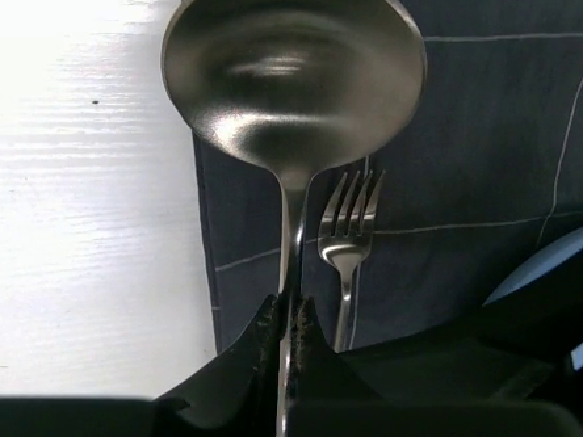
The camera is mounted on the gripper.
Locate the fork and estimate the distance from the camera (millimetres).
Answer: <348, 235>, 242 mm
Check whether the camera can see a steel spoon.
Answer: Yes.
